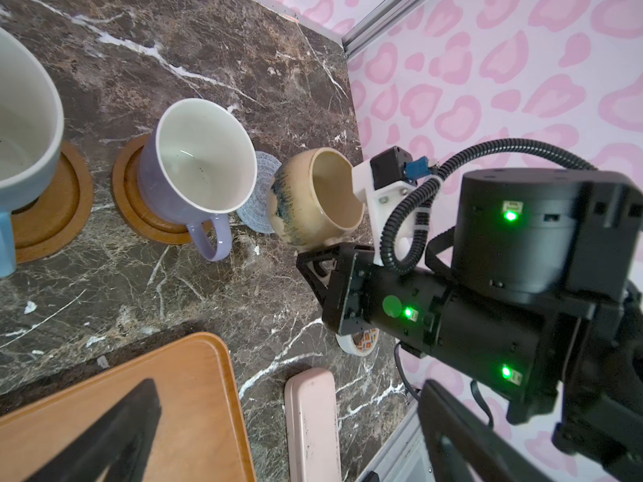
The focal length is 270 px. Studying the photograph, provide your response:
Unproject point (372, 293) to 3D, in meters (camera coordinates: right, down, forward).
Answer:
(0.039, 0.039, 0.225)

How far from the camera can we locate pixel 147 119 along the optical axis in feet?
0.85

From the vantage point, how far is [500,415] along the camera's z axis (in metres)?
0.55

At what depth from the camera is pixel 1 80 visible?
13.0 cm

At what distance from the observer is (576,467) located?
49.1 centimetres

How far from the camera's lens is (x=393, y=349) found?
1.834ft

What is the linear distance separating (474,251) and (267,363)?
0.27 meters

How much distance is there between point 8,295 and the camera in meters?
0.17

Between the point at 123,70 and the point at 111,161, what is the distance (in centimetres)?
9.1

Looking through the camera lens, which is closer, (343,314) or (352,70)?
(343,314)

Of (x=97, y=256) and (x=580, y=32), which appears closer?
(x=97, y=256)

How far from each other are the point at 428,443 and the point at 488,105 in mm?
535

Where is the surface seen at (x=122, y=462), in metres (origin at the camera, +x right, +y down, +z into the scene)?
(-0.057, 0.060, 0.071)

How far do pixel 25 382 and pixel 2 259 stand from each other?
0.12 meters

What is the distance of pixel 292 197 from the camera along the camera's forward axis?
26.4 cm

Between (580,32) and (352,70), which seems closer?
(580,32)

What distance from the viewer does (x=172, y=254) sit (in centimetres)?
26.3

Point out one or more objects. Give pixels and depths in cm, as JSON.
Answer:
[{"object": "beige cup", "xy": [311, 200], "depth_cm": 25.5}, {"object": "grey-blue coaster", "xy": [253, 215], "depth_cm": 33.6}, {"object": "brown wooden coaster", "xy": [136, 217], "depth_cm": 23.2}, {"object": "lavender cup", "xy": [198, 167], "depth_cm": 28.0}]
